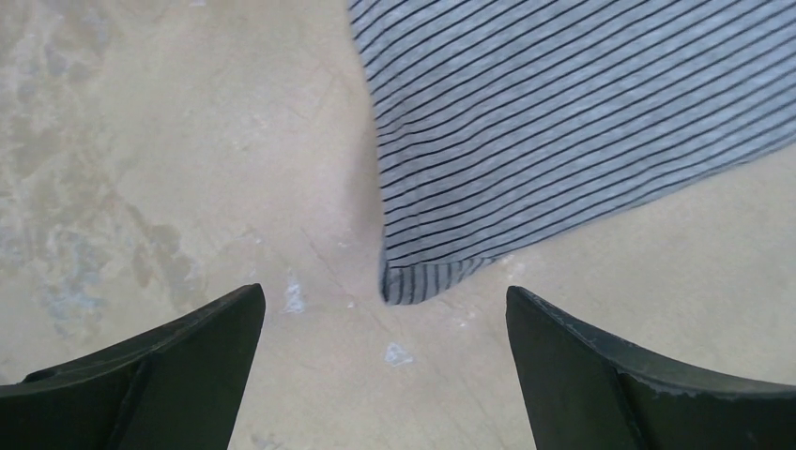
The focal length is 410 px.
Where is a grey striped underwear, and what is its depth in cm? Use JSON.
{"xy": [562, 108], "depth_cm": 19.1}
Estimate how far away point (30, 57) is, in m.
0.21
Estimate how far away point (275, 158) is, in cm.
21.5
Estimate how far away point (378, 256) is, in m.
0.23
